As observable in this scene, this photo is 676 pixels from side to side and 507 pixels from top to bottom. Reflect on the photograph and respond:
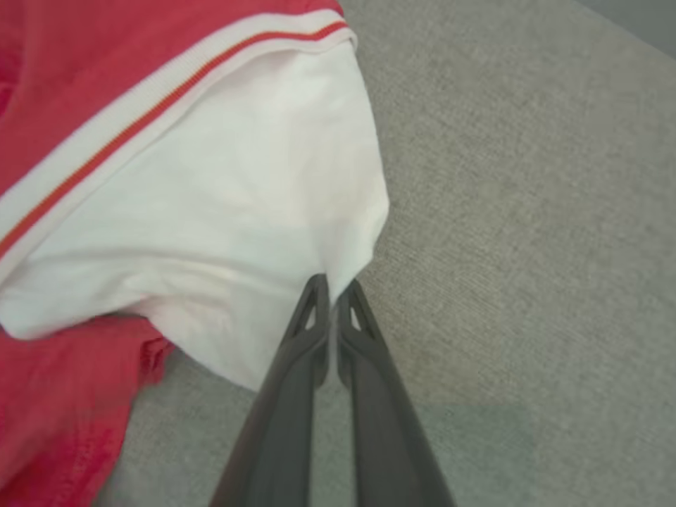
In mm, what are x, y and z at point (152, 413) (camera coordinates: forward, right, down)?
(129, -72, 62)

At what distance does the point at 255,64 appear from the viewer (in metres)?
0.130

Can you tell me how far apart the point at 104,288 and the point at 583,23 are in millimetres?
245

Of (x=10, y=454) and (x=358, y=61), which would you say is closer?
(x=10, y=454)

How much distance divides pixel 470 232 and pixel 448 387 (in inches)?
2.46

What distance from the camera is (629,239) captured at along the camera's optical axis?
0.150 meters

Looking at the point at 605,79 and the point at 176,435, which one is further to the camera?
the point at 605,79

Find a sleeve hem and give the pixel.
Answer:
(356, 258)

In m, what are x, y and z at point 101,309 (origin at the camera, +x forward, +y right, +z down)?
(0.118, -0.085, 0.020)

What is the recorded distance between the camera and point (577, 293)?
0.475 feet

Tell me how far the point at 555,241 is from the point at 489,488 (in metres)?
0.102

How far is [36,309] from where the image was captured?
0.112 m

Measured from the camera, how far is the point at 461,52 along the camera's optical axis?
0.154m

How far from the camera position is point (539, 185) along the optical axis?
0.486 feet

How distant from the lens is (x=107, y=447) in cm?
12.3

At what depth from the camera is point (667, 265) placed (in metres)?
0.150

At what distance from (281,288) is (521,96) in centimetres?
13.4

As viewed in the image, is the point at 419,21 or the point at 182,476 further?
the point at 419,21
